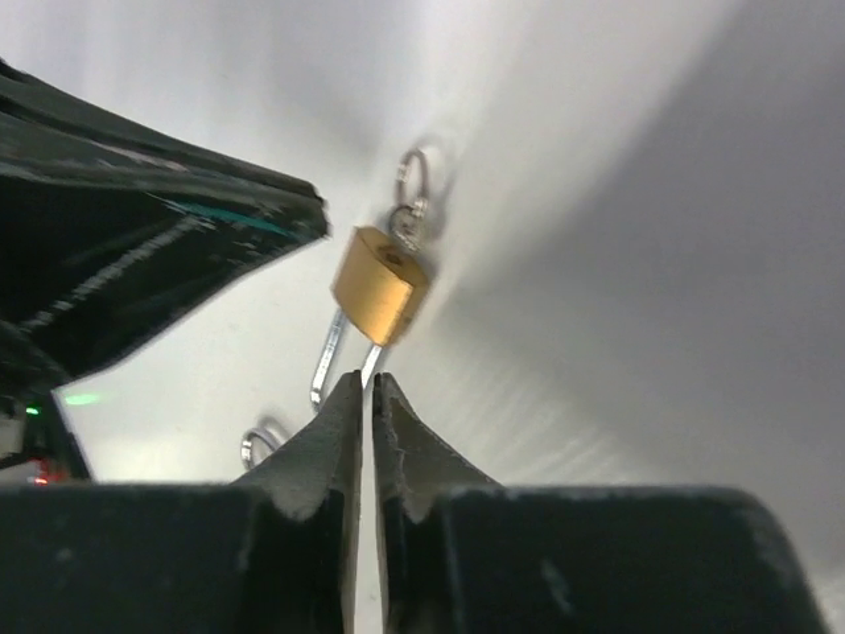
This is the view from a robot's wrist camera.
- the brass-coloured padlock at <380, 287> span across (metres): 0.03
